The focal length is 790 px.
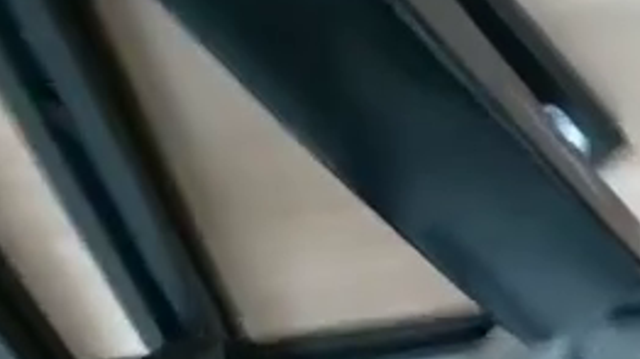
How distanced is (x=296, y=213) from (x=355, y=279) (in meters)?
0.03

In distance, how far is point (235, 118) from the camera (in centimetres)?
20.2

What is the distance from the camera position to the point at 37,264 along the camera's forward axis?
0.24m

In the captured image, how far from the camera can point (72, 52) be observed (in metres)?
0.17

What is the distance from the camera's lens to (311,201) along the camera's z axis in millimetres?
218

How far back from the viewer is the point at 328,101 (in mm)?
129

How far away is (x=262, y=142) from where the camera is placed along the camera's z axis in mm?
207

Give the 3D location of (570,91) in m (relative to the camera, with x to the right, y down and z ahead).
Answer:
(0.060, -0.021, 0.184)

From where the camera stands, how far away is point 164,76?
0.20m

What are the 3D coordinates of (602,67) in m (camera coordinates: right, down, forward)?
(0.069, -0.027, 0.187)

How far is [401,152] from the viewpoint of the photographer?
13.5cm

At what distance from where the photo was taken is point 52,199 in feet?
0.72

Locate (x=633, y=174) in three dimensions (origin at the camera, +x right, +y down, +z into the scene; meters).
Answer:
(0.085, -0.001, 0.206)
